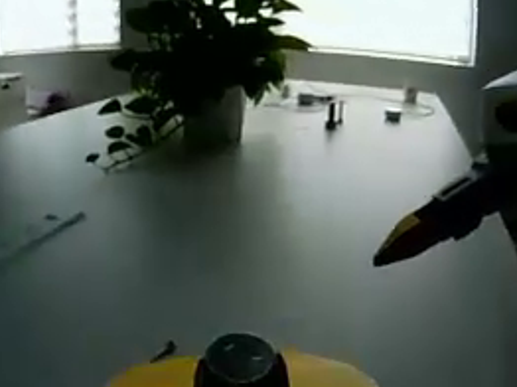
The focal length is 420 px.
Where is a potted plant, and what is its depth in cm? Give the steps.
Location: (212, 56)
Edge pixels: (129, 74), (306, 43)
Size in pixels = √((306 - 129)² + (74 - 43)²) = 180 px
Actual size ≈ 36.3 cm
Distance = focal length × actual size / size in pixels = 420 × 36.3 / 180 = 84.7 cm
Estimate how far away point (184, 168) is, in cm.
74.4
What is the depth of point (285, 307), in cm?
37.1
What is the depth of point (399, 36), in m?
2.192
